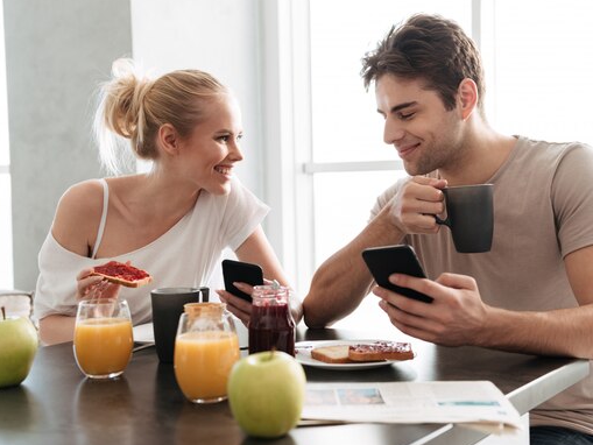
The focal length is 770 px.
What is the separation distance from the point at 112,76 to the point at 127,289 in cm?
165

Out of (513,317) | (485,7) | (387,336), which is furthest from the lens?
(485,7)

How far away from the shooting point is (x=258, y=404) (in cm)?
96

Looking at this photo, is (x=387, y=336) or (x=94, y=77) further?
(x=94, y=77)

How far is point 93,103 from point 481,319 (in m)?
2.68

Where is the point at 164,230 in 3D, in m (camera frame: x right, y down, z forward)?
(-0.41, 0.02, 2.39)

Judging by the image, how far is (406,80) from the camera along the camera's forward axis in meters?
1.98

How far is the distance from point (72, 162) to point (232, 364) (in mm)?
2747

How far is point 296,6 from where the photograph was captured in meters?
4.10

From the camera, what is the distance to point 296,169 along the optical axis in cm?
413

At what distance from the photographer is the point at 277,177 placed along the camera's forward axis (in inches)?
159

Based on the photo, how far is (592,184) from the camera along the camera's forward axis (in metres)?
1.70

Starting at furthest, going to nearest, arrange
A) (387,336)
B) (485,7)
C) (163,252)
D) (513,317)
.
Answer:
(485,7) → (163,252) → (387,336) → (513,317)

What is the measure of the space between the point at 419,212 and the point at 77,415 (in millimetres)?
850

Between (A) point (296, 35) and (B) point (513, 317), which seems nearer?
(B) point (513, 317)

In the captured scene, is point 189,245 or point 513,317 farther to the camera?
point 189,245

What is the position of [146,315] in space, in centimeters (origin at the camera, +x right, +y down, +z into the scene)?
(-43, 26, 219)

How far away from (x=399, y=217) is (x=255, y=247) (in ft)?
2.47

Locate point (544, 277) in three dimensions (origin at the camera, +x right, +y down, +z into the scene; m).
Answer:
(0.58, 0.13, 1.79)

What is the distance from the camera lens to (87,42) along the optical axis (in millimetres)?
3569

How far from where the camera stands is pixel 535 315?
141 centimetres

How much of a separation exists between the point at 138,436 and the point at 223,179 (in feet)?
4.64

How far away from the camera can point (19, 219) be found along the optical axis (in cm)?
391
